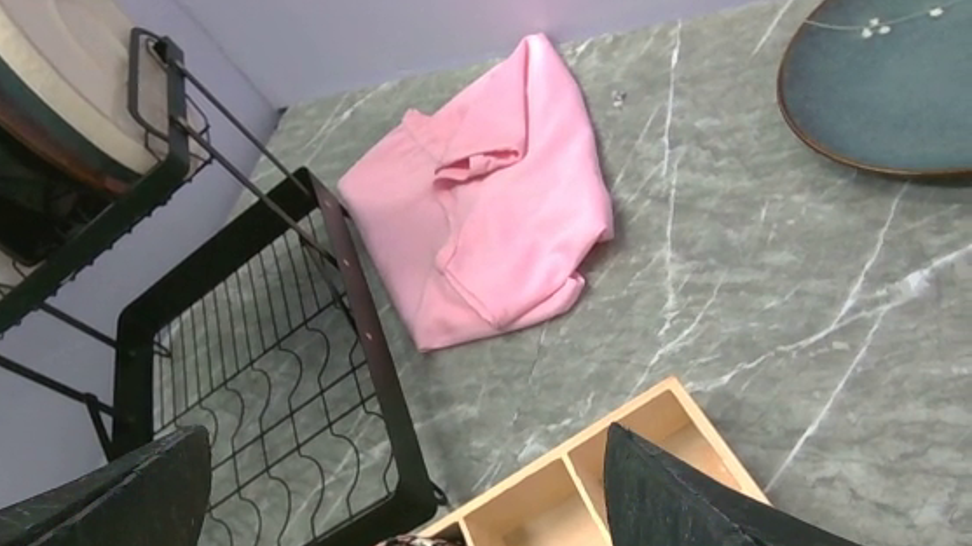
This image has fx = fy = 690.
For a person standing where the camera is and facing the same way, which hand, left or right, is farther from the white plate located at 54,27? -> Right
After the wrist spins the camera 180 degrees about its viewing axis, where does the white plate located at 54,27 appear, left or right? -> Right
